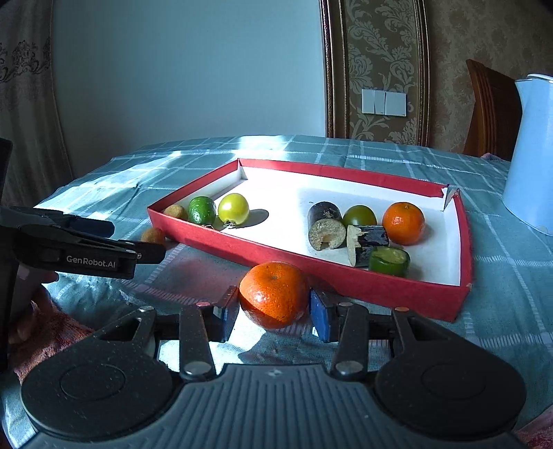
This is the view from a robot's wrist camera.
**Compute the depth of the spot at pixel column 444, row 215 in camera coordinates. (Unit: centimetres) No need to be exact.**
About 27 cm.

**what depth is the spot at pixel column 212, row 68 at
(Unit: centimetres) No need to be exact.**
It's 80 cm away.

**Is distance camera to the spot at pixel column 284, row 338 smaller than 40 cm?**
yes

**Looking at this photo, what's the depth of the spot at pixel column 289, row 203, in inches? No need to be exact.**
It's about 13 in away.

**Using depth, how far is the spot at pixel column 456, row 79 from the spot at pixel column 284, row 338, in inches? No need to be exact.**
It's about 46 in.

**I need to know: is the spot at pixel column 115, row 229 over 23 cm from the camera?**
yes

